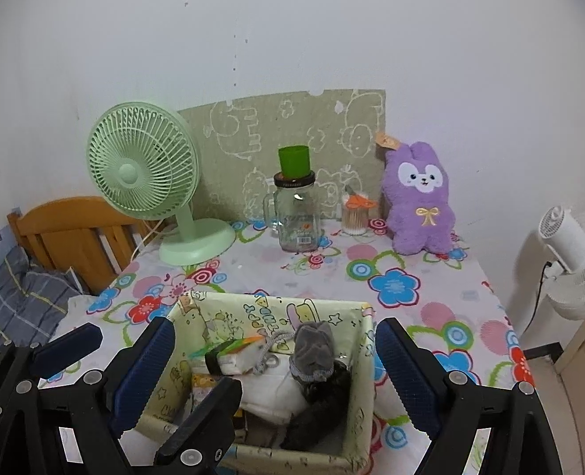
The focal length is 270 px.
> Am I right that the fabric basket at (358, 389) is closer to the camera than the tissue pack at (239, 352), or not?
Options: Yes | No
Yes
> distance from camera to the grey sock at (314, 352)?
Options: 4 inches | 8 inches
8 inches
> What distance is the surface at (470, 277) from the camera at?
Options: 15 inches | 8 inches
15 inches
